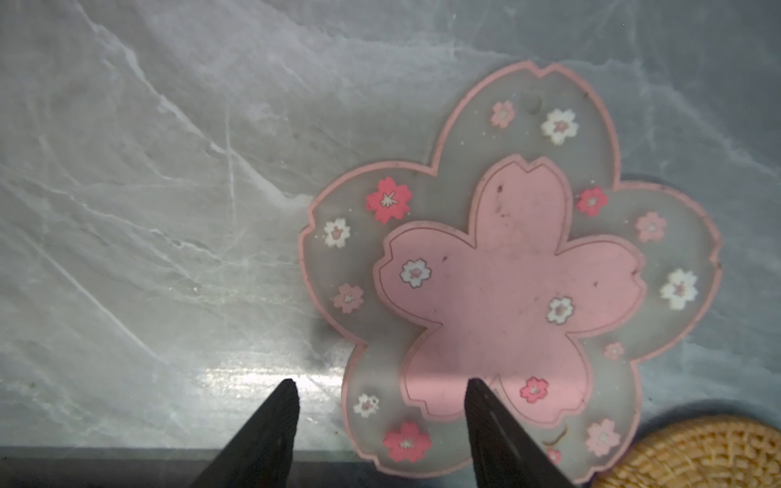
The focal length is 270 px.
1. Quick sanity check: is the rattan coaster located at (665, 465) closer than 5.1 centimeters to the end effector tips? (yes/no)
No
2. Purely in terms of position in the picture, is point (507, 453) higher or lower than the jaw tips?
Lower
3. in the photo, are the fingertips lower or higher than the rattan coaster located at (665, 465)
Higher
